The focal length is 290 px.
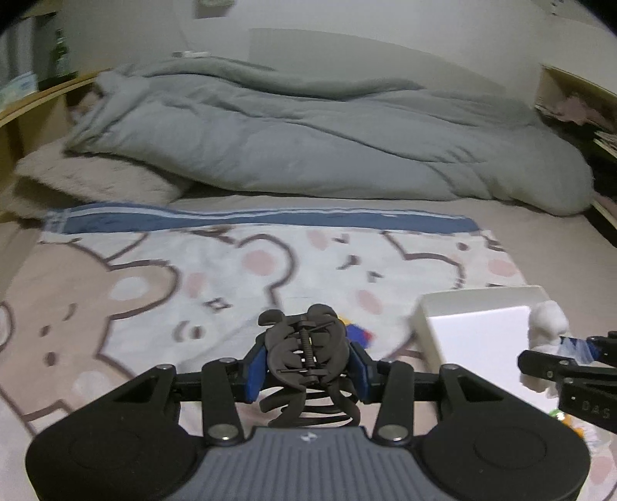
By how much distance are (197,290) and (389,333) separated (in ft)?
0.922

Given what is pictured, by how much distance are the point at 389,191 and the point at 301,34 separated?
29.05 inches

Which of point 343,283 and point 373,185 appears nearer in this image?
point 343,283

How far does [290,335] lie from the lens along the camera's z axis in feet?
0.468

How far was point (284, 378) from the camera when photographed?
127 millimetres

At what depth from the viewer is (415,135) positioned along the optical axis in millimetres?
645

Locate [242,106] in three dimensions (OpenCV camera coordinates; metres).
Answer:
(-0.164, -0.432, 0.616)

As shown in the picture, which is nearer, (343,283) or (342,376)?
(342,376)

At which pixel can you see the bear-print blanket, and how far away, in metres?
(216, 270), 0.422 metres

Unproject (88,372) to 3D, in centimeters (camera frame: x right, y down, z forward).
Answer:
(-28.6, 12.2, 27.7)

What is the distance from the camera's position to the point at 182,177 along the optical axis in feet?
1.913

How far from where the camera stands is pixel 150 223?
474 millimetres

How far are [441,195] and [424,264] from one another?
0.321 metres

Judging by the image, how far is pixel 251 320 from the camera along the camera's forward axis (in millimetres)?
374

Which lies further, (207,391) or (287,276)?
(287,276)

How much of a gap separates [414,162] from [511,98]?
774 millimetres

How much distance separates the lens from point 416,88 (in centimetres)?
85.1

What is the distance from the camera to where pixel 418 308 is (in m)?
0.366
